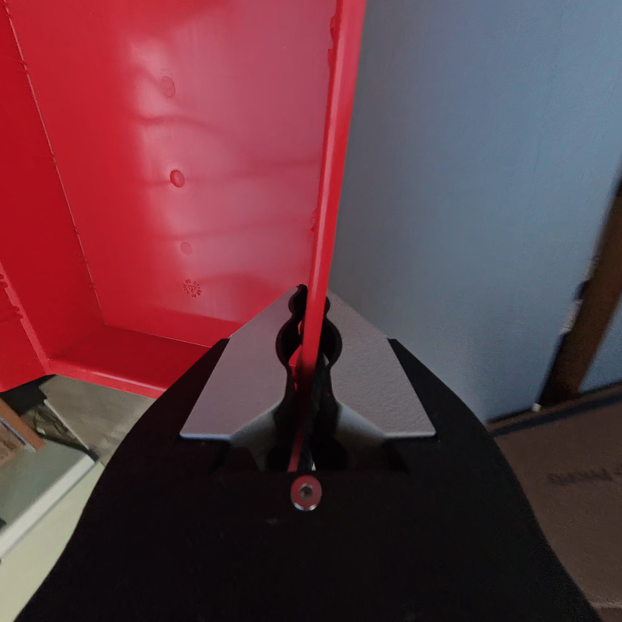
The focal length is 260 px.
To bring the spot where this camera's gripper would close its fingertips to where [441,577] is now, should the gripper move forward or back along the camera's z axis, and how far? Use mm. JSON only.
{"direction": "back", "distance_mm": 113}

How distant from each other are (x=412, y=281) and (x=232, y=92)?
151mm

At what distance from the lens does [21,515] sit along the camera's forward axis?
8.925 feet

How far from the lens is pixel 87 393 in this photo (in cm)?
239.5

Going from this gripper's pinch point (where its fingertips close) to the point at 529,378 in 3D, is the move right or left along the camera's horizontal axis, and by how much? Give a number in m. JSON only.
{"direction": "right", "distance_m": 0.155}

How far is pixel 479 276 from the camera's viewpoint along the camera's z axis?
160 millimetres

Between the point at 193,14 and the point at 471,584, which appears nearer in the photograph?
the point at 471,584

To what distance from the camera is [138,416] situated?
2.272m

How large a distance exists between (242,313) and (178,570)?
6.51 inches

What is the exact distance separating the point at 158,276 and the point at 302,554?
0.680ft

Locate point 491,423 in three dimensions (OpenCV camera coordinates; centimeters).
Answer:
(14.6, 9.1, 21.1)

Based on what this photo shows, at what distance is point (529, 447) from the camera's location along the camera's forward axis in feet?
0.577

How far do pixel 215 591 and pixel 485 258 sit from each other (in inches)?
7.07

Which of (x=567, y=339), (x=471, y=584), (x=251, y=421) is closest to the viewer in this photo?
(x=471, y=584)

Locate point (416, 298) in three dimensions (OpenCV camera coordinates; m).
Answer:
(0.073, -0.009, 0.179)

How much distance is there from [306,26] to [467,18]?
6.9cm

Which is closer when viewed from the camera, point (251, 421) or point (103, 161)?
point (251, 421)

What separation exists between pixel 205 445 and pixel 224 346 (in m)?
0.036

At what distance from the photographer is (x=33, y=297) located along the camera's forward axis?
0.585 feet

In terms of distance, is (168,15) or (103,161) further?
(103,161)

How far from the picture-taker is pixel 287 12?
118 millimetres

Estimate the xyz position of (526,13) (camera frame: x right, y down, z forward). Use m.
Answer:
(0.086, -0.119, 0.105)

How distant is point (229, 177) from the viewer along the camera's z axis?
161 mm

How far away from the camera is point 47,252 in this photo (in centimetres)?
18.3

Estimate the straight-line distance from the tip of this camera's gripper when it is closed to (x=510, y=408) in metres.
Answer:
0.184

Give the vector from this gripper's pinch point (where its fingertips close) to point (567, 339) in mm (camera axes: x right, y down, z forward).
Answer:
(162, 31, 10)

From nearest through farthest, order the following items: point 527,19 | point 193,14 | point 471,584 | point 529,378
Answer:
1. point 471,584
2. point 527,19
3. point 193,14
4. point 529,378
